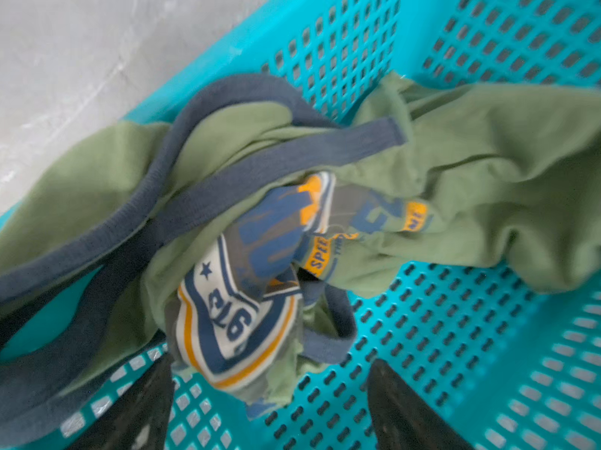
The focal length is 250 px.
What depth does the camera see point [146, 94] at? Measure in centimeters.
Depth: 14.7 cm.
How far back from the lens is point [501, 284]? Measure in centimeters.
About 19.5 cm from the camera.
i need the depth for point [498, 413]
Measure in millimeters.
Roughly 163 mm.
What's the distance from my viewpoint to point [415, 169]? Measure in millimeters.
Close to 145 mm.
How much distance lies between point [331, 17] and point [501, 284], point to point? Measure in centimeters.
Straight line: 20.1 cm.
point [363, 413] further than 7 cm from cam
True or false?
true
